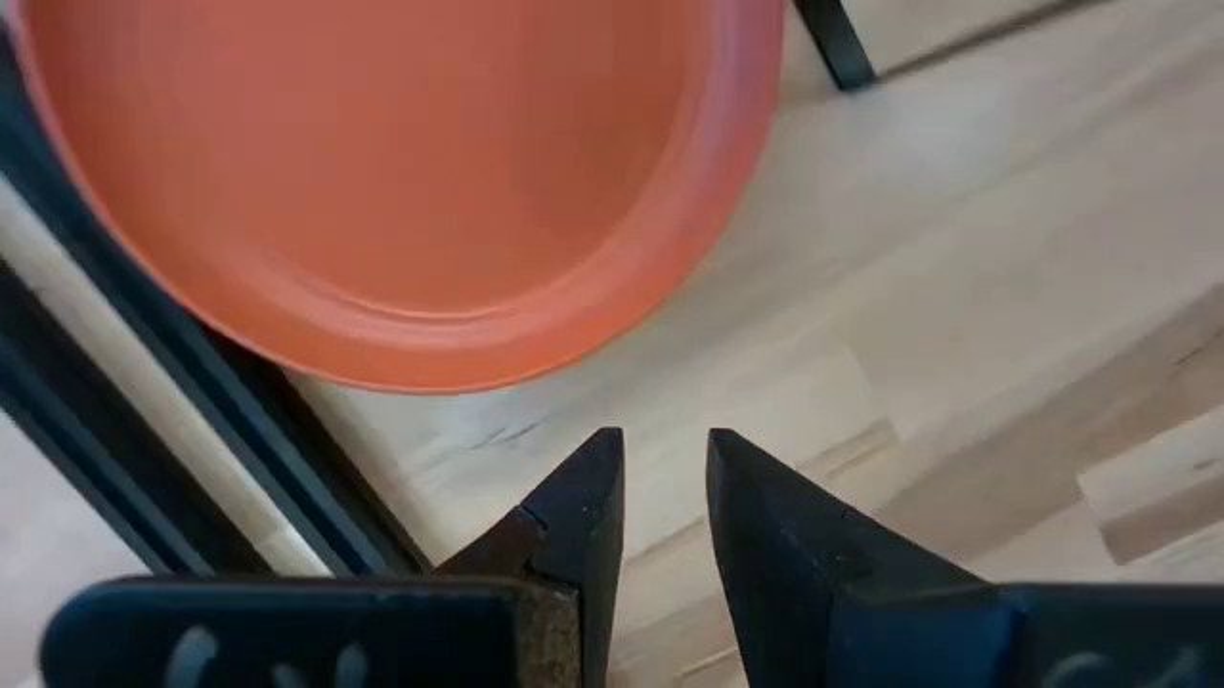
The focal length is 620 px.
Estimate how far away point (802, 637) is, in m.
0.066
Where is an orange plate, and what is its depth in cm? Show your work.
Location: (385, 174)
Endpoints: (85, 196), (739, 196)
Span in pixels = 739 - 85 = 654 px
Physical span ≈ 18.8 cm
Depth = focal length * physical span / span in pixels = 620 * 18.8 / 654 = 17.8 cm
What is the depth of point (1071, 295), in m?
0.204
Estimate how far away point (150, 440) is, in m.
0.217
